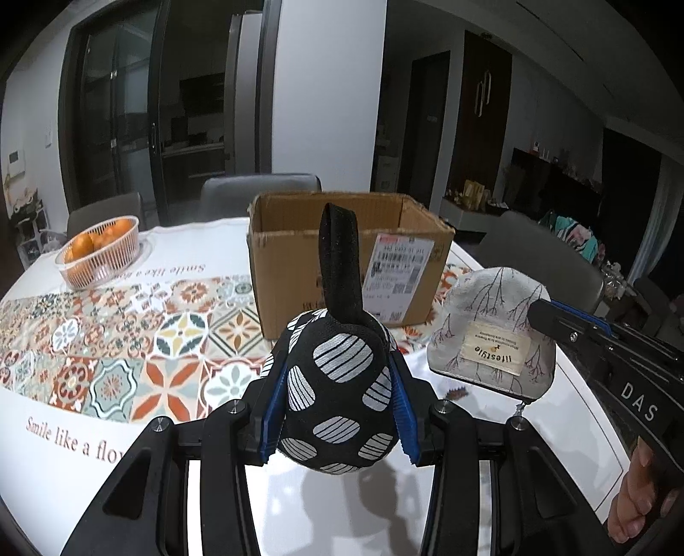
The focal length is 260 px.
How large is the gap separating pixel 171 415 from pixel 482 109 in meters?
2.98

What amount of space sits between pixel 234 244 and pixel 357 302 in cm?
51.9

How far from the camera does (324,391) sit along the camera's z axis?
0.273ft

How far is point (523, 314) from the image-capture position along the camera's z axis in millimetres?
136

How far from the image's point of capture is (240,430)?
2.62 inches

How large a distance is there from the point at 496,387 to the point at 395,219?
0.32 metres

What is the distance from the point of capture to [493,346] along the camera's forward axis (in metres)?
0.15

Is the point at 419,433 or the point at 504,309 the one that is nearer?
the point at 419,433

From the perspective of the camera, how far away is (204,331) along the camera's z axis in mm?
328

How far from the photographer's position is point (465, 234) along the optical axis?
233.0 cm

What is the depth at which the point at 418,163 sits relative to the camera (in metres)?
2.88

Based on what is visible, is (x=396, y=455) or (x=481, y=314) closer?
(x=481, y=314)

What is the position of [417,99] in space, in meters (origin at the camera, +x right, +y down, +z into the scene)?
(0.989, -2.422, 2.572)

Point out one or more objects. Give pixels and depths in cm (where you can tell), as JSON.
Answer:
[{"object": "patterned tile runner", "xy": [128, 342], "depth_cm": 28.8}, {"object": "open cardboard box", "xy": [298, 274], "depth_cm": 27.1}, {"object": "grey pouch", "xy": [492, 334], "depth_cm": 14.6}, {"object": "white table", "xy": [64, 449]}]

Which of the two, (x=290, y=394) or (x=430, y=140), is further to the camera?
(x=430, y=140)

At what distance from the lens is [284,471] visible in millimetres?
195

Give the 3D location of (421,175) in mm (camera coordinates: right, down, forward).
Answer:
(994, -1391, 2848)

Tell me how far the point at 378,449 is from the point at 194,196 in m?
3.61
